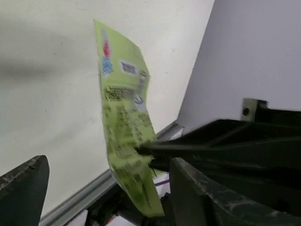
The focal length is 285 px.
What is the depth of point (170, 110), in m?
0.567
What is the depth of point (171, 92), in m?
0.528
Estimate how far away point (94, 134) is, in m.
0.340
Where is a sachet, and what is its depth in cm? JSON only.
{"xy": [126, 122], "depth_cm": 15.7}
